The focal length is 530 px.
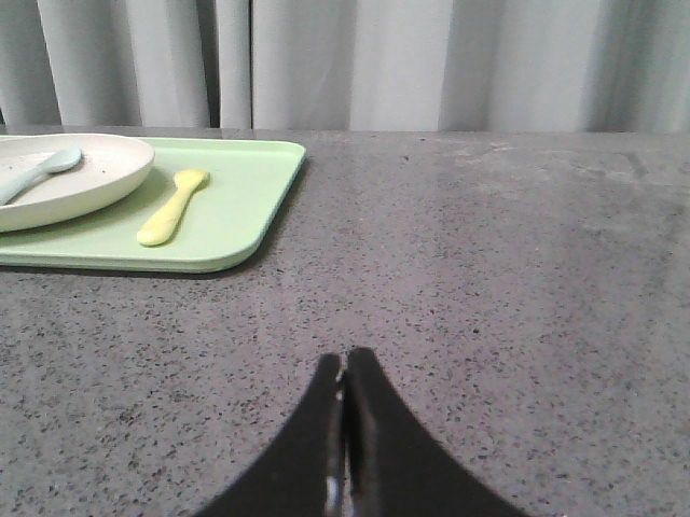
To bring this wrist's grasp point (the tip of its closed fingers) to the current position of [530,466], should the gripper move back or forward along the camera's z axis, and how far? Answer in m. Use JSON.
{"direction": "forward", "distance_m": 0.078}

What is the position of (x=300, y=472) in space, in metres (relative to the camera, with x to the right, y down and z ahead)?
(-0.005, 0.030, 0.070)

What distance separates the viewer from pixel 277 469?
0.234 ft

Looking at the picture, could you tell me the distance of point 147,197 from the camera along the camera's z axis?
0.441 meters

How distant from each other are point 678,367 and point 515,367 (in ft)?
0.242

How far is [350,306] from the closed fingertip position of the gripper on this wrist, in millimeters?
175

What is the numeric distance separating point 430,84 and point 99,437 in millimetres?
525

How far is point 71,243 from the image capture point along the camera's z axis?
0.362 meters

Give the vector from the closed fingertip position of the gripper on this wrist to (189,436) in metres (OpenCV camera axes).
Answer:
(-0.063, 0.043, 0.093)

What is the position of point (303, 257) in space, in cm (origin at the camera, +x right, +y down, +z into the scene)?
(-2.5, 0.8, 34.5)

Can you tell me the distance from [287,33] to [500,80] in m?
0.252

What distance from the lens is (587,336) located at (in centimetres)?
26.6

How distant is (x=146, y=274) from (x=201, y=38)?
16.39 inches

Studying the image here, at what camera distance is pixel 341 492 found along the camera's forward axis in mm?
65

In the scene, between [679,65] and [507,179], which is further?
[679,65]

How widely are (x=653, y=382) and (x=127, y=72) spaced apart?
2.159 ft

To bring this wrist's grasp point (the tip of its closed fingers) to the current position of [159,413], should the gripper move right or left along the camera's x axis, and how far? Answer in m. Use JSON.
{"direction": "left", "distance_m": 0.078}

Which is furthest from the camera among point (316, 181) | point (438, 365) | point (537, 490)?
point (316, 181)

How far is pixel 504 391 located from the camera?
23.1cm

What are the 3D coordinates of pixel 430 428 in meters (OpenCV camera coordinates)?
(0.035, 0.072, 0.212)

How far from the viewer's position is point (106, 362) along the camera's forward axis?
0.824 ft

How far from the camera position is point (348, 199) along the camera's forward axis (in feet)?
1.438

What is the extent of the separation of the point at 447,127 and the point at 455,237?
0.308 meters

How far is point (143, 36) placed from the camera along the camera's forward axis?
630 mm

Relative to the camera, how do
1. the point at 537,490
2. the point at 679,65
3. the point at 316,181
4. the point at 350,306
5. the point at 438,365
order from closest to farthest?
the point at 537,490 → the point at 438,365 → the point at 350,306 → the point at 316,181 → the point at 679,65

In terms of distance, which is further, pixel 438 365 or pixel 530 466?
pixel 438 365

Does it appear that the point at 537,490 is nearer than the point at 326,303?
Yes
